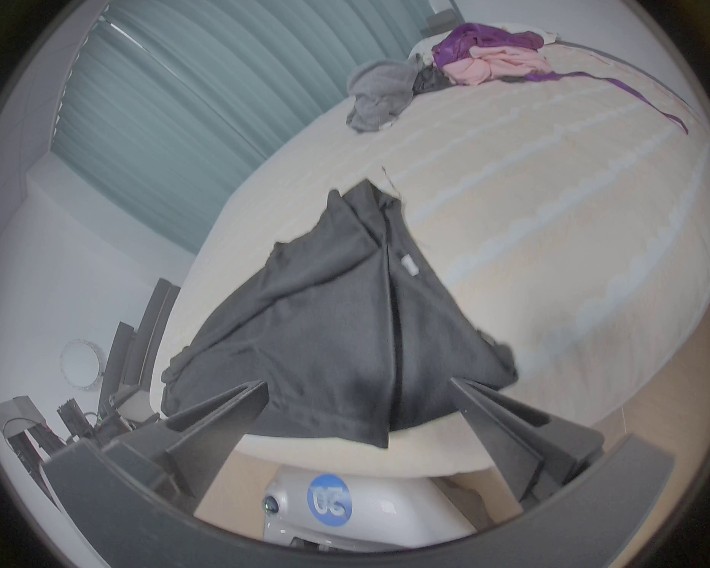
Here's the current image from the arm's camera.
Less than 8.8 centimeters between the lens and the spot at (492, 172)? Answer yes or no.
no
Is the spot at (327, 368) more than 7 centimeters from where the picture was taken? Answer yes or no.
yes
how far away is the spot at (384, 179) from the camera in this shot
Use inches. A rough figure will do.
9 inches
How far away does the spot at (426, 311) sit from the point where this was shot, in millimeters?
126 millimeters
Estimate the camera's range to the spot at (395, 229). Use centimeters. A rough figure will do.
18 centimeters
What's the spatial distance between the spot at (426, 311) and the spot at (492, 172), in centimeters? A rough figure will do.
16 centimeters
